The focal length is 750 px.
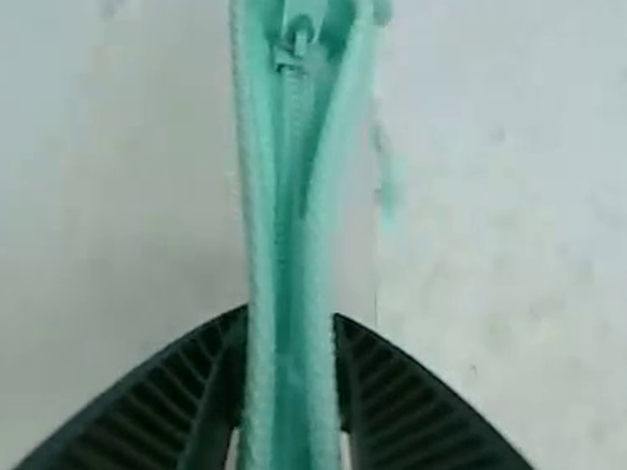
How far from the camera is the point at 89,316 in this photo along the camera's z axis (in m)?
0.35

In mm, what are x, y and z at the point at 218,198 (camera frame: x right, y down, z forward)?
(-44, -17, 347)

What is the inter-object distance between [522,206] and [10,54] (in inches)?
10.47

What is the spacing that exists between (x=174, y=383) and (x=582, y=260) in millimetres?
235

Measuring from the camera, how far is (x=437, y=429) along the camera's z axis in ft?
0.33

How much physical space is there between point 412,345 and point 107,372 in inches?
5.33

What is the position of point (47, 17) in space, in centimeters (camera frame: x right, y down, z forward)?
(-13.7, -11.2, 38.8)

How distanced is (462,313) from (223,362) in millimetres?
206

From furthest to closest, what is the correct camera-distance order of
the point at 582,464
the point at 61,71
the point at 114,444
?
the point at 61,71, the point at 582,464, the point at 114,444

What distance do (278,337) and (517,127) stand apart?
0.737 feet

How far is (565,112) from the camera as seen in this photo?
1.051 feet

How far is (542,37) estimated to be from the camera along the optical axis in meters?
0.33

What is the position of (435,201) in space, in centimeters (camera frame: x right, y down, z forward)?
(5.3, -1.4, 32.5)

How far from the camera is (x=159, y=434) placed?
10.1cm

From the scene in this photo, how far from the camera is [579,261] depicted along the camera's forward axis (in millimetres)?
306

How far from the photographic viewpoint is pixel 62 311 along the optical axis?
349 mm

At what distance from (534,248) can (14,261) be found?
0.782 ft

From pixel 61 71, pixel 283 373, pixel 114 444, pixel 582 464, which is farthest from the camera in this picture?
pixel 61 71

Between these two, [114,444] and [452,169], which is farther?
[452,169]

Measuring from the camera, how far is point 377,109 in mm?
340

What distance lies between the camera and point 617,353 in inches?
11.66

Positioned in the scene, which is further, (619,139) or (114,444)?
(619,139)

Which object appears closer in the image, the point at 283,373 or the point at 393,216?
the point at 283,373
